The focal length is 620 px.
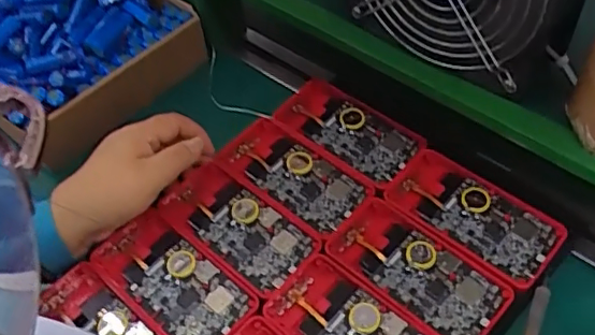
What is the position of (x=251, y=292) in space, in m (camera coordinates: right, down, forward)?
(-0.032, 0.087, 0.426)

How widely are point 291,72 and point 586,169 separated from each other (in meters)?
0.293

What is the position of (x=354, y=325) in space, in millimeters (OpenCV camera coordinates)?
(38, 104, 406)

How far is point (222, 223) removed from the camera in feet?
1.517

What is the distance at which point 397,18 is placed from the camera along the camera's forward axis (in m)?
0.417

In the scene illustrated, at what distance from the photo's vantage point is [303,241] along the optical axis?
0.447m

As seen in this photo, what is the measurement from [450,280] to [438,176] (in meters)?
0.087

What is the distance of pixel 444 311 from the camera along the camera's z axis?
40.8 centimetres

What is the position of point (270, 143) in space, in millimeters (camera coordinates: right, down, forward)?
(-22, -20, 505)

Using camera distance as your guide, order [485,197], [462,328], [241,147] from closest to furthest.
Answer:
1. [462,328]
2. [485,197]
3. [241,147]

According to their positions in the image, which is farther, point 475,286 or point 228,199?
point 228,199

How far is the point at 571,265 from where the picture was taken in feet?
1.450

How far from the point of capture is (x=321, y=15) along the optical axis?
1.534ft

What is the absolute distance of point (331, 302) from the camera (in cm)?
41.3

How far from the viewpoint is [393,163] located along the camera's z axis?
1.591 ft

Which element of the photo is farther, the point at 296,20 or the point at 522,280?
the point at 296,20

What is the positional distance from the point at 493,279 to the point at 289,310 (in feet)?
0.460

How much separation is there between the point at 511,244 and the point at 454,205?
0.048 meters

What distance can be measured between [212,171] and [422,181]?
0.166m

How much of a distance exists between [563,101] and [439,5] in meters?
0.100

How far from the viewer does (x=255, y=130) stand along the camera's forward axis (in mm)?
517

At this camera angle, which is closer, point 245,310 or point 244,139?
point 245,310

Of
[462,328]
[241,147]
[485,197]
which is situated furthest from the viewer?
[241,147]
